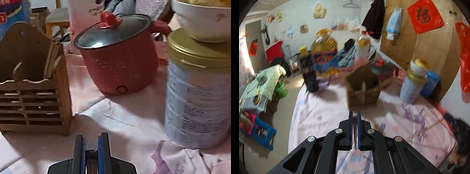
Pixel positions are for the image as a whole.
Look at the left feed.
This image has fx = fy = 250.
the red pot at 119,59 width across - 14.7 cm
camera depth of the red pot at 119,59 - 47.2 cm
